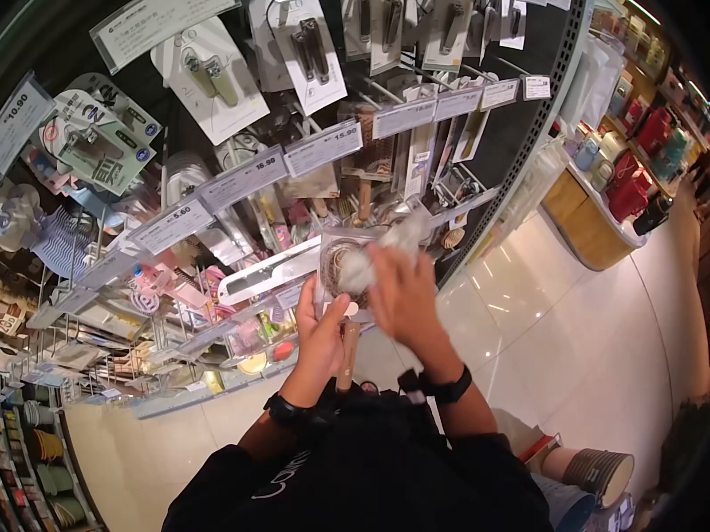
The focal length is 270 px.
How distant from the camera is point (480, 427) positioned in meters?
0.320

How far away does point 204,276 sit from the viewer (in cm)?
62.3

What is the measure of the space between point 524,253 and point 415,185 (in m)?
2.541

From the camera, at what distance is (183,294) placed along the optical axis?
0.441 metres

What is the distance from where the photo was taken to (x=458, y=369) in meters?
0.337

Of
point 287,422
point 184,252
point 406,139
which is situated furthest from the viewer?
point 184,252

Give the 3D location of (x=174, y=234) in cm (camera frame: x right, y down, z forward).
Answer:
(-20.1, -3.6, 25.7)

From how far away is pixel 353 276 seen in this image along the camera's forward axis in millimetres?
322

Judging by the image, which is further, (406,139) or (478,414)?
(406,139)

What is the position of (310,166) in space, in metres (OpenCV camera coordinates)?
(-0.047, -0.111, 0.288)

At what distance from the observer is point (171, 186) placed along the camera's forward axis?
0.313 metres

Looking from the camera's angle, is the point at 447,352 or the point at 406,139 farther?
the point at 406,139

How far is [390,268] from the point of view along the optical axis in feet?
1.028

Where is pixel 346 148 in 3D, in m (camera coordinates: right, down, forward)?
(-0.008, -0.132, 0.288)

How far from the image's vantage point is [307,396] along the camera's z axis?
1.078ft

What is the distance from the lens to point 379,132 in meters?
0.292

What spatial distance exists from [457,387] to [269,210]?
18.32 inches

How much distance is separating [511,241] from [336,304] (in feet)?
8.899

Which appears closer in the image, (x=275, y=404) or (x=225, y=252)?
(x=275, y=404)

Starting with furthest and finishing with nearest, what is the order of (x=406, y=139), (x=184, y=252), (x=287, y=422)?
(x=184, y=252)
(x=406, y=139)
(x=287, y=422)

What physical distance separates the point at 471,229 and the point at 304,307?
72.6cm

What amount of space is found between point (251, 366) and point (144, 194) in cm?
107.5

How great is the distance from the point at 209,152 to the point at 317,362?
14.79 inches
